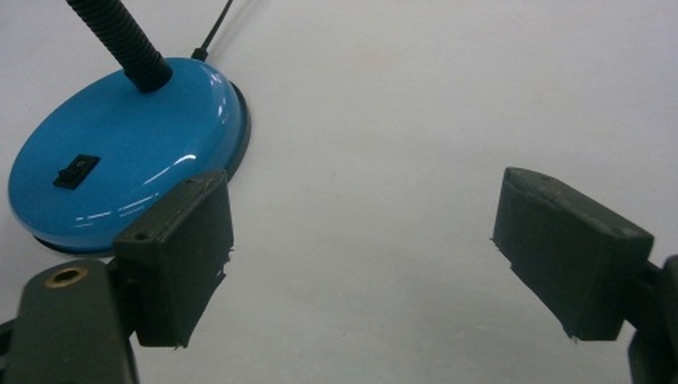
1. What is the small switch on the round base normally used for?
It is normally used to turn the device on and off.
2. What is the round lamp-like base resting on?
It is resting on a white surface.
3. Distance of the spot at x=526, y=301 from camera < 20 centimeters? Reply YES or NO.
YES.
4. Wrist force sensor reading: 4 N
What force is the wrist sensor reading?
The wrist force sensor reads 4 N.
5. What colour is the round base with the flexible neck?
The round base is blue.
